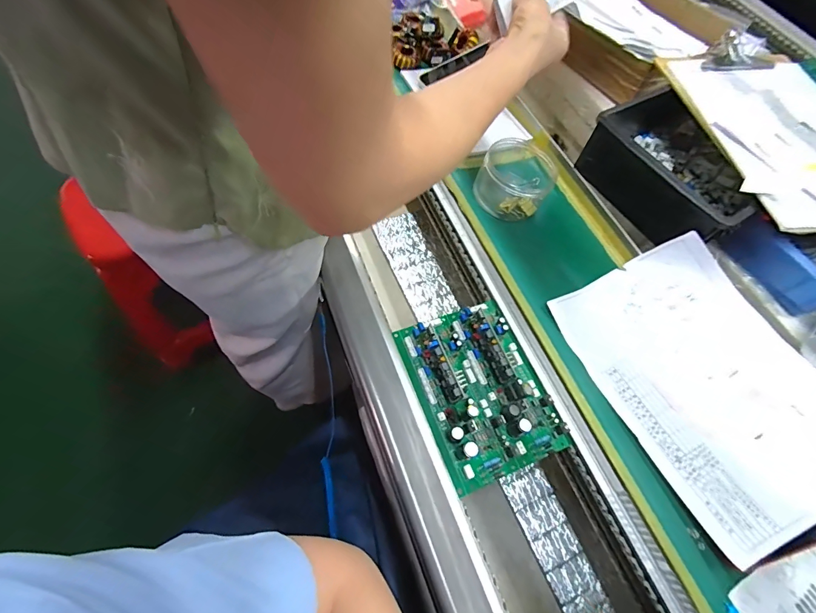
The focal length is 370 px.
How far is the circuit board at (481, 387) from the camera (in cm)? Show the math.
Endpoints: (447, 313), (514, 472)
Physical size ≈ 17.9 cm
Apparent size = sqrt((514 - 447)^2 + (472 - 313)^2) = 173 px
Depth = focal length * physical size / apparent size = 370 * 17.9 / 173 = 38.3 cm
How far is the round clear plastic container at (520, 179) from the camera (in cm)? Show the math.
Endpoints: (537, 147), (488, 213)
Physical size ≈ 11.1 cm
Apparent size = sqrt((537 - 488)^2 + (213 - 147)^2) = 82 px
Depth = focal length * physical size / apparent size = 370 * 11.1 / 82 = 50.1 cm
